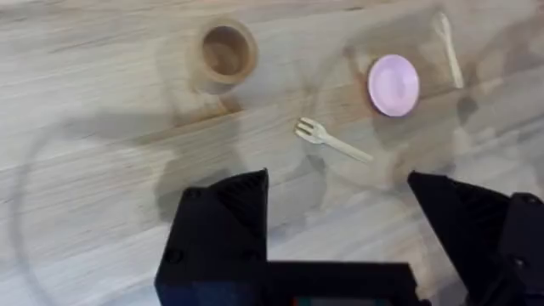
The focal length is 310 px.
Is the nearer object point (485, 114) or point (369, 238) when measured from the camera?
point (369, 238)

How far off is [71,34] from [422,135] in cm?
42.9

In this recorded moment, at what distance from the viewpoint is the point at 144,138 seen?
306 millimetres

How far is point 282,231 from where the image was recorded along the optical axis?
0.359 metres

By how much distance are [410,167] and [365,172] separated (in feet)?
0.245

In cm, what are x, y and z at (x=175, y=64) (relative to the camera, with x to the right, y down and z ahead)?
(-9.6, -9.4, 31.6)

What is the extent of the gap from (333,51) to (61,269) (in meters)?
0.368

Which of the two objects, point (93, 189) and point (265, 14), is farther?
point (265, 14)

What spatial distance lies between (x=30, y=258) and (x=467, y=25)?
605mm

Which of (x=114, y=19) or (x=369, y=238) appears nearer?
(x=114, y=19)

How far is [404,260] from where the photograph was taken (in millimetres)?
423

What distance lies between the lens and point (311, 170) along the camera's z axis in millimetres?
371

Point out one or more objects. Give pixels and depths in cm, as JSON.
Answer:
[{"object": "container", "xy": [227, 53], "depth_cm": 32.3}]

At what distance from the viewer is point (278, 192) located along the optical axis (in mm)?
356

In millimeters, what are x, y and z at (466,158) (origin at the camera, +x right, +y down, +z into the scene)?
(292, 4, 460)

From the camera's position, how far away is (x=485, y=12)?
46.7 cm

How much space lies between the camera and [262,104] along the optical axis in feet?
1.144

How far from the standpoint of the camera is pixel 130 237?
303mm
